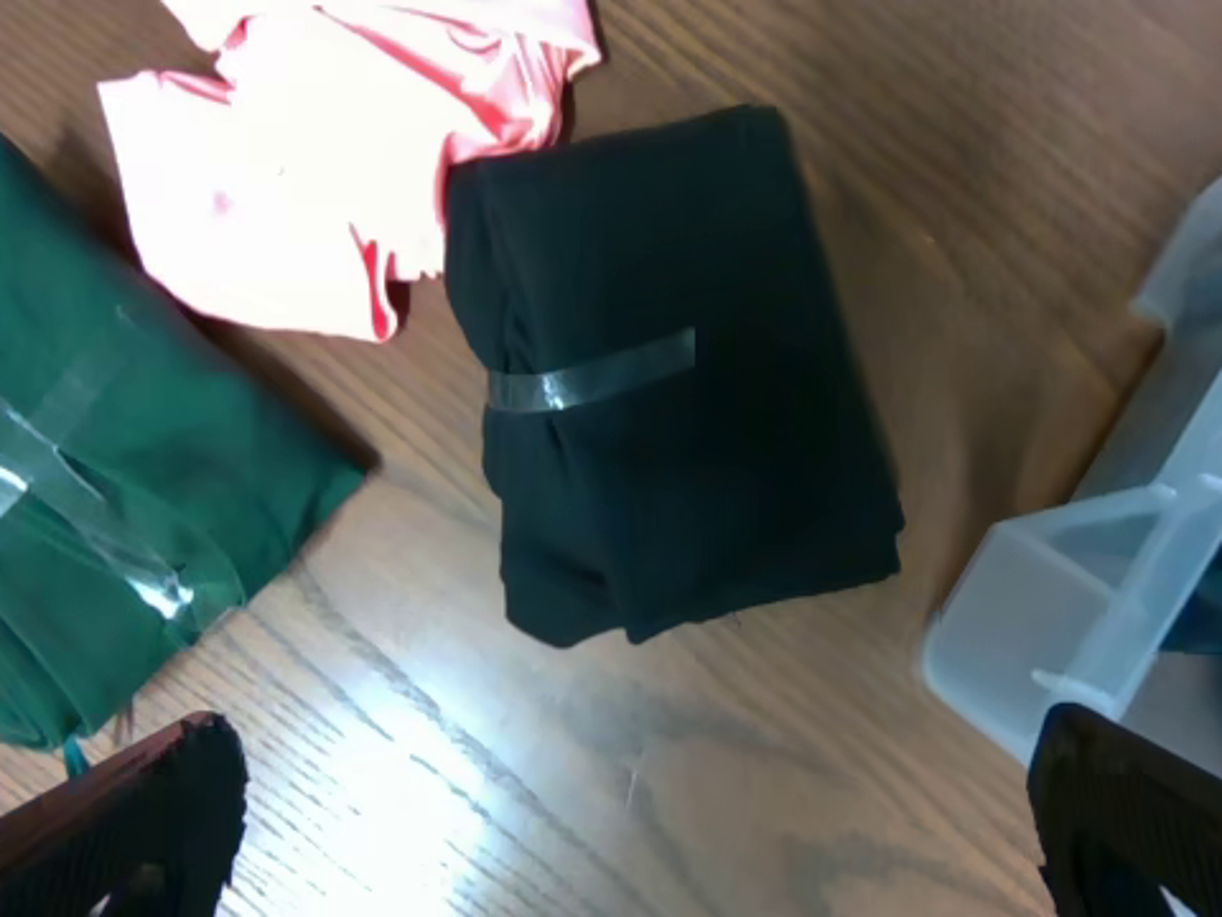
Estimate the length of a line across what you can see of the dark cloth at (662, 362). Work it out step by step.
Real size ≈ 16.4 cm
Opposite edges: (616, 136), (715, 615)
Apparent size = sqrt((715 - 616)^2 + (615 - 136)^2) = 489 px
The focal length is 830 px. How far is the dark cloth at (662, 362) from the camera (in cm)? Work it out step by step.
Depth = focal length * real size / apparent size = 830 * 16.4 / 489 = 27.8 cm
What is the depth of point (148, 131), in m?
0.286
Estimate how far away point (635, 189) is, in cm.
27.9
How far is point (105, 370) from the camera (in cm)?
27.6
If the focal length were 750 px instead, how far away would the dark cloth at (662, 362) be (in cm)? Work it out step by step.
Depth = focal length * real size / apparent size = 750 * 16.4 / 489 = 25.2 cm
